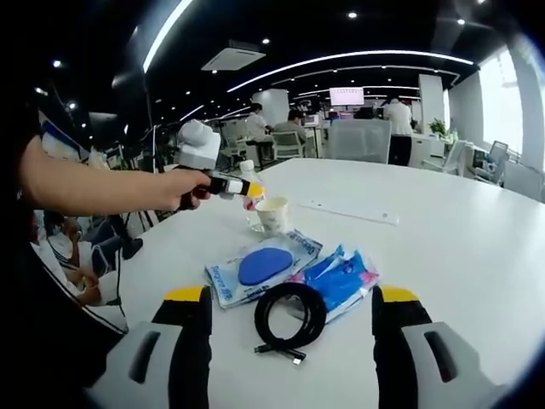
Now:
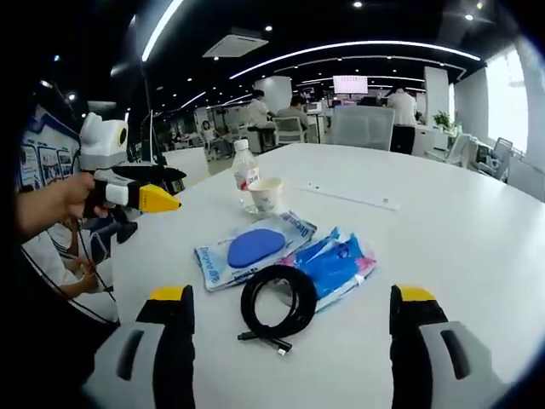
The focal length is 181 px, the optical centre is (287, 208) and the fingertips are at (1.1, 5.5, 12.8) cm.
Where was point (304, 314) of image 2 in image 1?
[315, 326]
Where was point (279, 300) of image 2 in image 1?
[292, 314]
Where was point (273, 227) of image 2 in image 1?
[280, 245]
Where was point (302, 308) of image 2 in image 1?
[314, 320]
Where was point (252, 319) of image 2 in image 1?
[266, 332]
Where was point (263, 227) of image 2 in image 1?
[271, 245]
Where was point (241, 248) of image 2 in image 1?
[251, 266]
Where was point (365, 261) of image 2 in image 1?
[369, 275]
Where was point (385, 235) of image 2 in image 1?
[386, 249]
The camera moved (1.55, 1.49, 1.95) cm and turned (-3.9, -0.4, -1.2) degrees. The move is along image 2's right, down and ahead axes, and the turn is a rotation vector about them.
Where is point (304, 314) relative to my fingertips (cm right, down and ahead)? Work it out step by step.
Match in image 1: (315, 326)
Lens distortion: too large to triangulate
Estimated depth ≈ 20.1 cm
Right of the camera ≈ 2.1 cm
Down from the camera ≈ 13.5 cm
Offset = (right, down, depth) - fingertips = (2.1, 13.5, 20.1) - (1.1, 5.5, 12.8) = (1.0, 8.0, 7.3) cm
Between the fingers? no
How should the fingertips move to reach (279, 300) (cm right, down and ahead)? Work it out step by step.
Match in image 1: (292, 314)
Lens distortion: significant, but it mostly cancels in the depth
Without the rotation = (292, 314) rotated by (3.9, 0.4, 1.2) degrees = (291, 298)
Parallax in x = 291 - 279 = 12 px
Pixels from centre = 291 - 287 = 4 px
Depth = (focal length * move right - pixels from centre * move ahead) / parallax = (181 * 1.55 - 4 * 1.95) / 12 = (280.55 - 7.8) / 12 = 272.75 / 12 = 22.7 cm
Right of the camera ≈ -1.1 cm
Down from the camera ≈ 12.7 cm
Offset = (right, down, depth) - fingertips = (-1.1, 12.7, 22.7) - (1.1, 5.5, 12.8) = (-2.2, 7.2, 9.9) cm
Between the fingers? no
